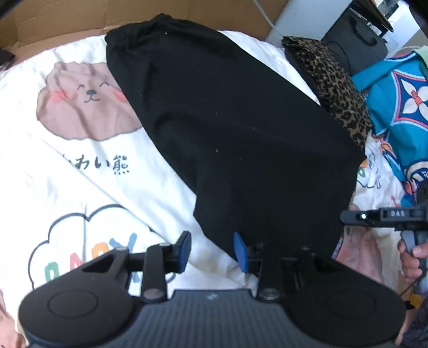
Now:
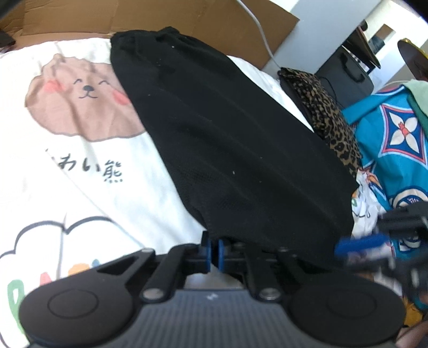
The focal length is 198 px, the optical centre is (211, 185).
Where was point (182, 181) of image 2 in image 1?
[180, 166]
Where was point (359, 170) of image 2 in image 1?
[372, 138]
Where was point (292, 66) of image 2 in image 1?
[296, 34]
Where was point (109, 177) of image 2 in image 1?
[118, 170]
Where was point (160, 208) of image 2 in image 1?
[161, 191]
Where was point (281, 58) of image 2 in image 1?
[283, 27]
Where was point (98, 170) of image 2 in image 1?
[108, 165]
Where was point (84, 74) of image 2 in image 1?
[85, 79]
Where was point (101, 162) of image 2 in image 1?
[110, 158]
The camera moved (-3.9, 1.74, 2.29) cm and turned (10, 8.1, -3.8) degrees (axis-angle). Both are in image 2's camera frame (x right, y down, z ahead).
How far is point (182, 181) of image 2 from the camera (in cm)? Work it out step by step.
In image 1: (180, 166)
Lens distortion: small
Without the rotation = (180, 166) rotated by (-10, -8.1, 3.8) degrees = (151, 198)
Disparity in x = 151 - 182 = -31 px
Pixels from centre = 151 - 211 = -60 px
Depth = (focal length · move right - pixels from centre · move ahead) / disparity = (198 · (-3.9) - (-60) · 2.29) / (-31) = (-772.2 - (-137.4)) / (-31) = -634.8 / (-31) = 20.5 cm
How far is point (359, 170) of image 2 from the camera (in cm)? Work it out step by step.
In image 1: (372, 138)
Lens distortion: too large to triangulate
Depth by eye ≈ 46.8 cm
